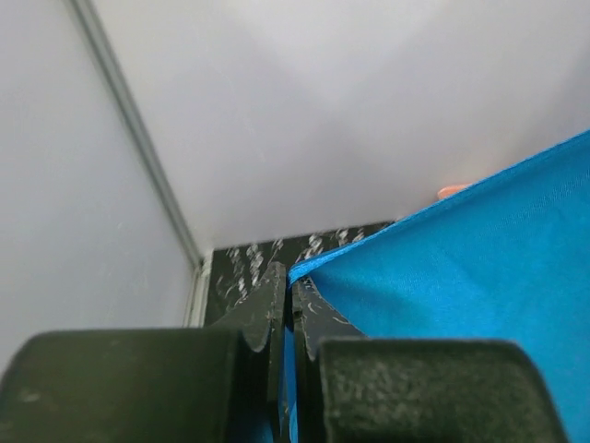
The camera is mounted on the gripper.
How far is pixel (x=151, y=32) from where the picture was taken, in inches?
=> 24.3 in.
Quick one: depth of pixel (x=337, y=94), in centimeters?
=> 71.8 cm.
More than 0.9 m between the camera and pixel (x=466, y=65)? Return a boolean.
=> False
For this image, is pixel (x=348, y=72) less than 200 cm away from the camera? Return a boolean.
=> True
